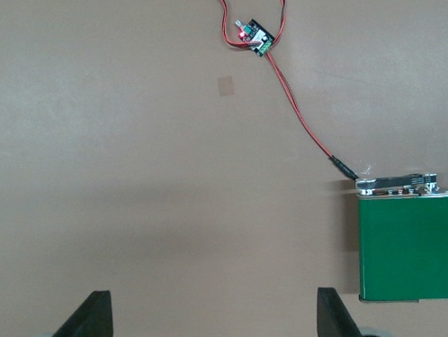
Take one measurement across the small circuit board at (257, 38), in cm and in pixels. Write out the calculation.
Physical span ≈ 6.4 cm
Endpoints: (239, 21), (268, 49)
Span in pixels = √((268 − 239)² + (49 − 21)²) = 40 px
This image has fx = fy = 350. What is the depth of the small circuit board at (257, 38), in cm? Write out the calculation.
Distance = focal length × physical span / span in pixels = 350 × 6.4 / 40 = 56.0 cm
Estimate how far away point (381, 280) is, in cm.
49.8
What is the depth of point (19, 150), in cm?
59.0
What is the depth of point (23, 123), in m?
0.58
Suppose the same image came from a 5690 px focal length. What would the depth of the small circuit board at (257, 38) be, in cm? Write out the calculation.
Distance = focal length × physical span / span in pixels = 5690 × 6.4 / 40 = 910.4 cm
